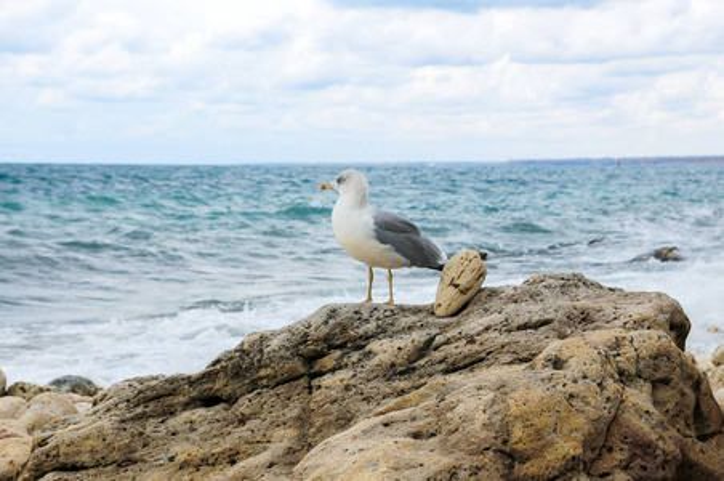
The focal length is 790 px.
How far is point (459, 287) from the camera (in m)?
4.37
